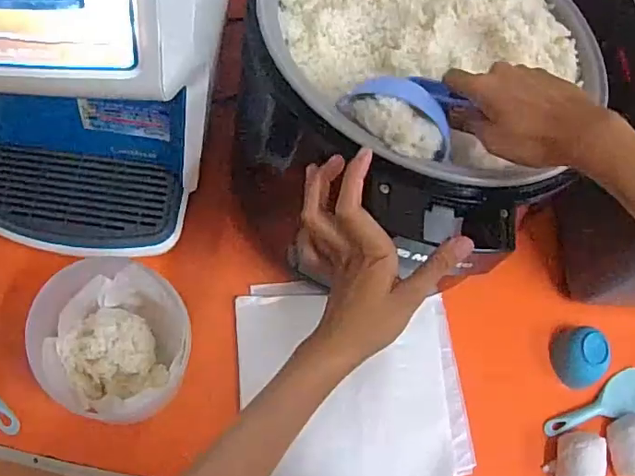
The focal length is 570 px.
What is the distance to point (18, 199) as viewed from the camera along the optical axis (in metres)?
0.60

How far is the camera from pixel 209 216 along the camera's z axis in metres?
0.70

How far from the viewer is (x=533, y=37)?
0.49 m

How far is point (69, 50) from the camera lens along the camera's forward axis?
0.31 meters

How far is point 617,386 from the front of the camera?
2.416 feet

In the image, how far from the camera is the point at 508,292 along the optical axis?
0.77 meters

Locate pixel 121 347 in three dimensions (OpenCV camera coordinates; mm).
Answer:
(-205, 118, 569)

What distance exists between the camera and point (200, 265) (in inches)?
26.47

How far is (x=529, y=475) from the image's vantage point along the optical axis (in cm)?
65.7

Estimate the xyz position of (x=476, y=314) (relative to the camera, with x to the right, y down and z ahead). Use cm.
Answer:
(21.5, 10.4, 74.3)

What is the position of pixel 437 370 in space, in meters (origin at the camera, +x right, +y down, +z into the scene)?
(0.155, 0.171, 0.706)

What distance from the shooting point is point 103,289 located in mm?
600
